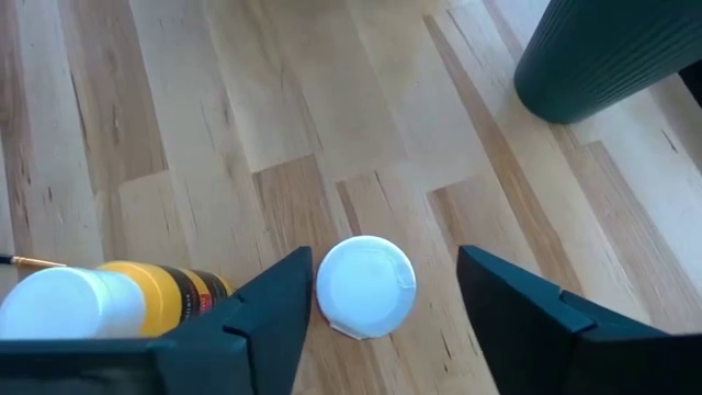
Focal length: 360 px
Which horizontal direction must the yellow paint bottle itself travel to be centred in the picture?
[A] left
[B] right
B
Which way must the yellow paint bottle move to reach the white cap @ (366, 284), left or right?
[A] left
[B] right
B
